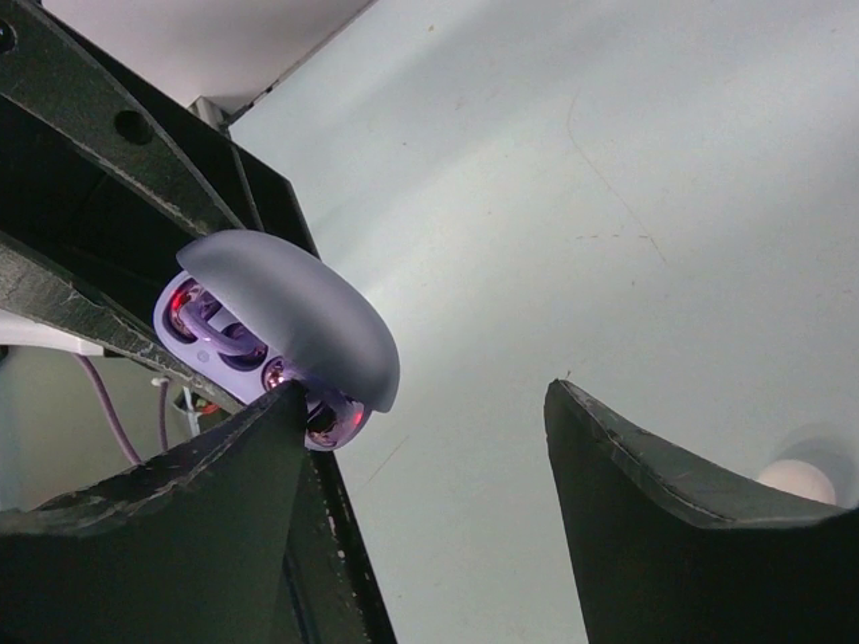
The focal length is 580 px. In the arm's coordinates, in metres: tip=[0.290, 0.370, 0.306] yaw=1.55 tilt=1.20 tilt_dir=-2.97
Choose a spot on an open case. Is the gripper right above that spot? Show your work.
Open case: pixel (297, 315)
Spot straight below the gripper: (425, 390)
Gap right in the picture ≈ -0.013 m
Gap up in the picture ≈ 0.013 m
Picture right, in the arm's axes = (cos(yaw), sin(yaw)) = (cos(1.55), sin(1.55)) = (0.021, 1.000)
Picture up, in the arm's axes = (-sin(yaw), cos(yaw)) = (-1.000, 0.021)
Move = gap right × picture right + gap up × picture up = -0.013 × (0.021, 1.000) + 0.013 × (-1.000, 0.021) = (-0.013, -0.013) m
New position = tip + move = (0.290, 0.370) + (-0.013, -0.013) = (0.277, 0.357) m
Distance to move = √((-0.013)² + (-0.013)²) = 0.018 m
Lined up (within 0.02 m)? 0.018 < 0.02, so yes
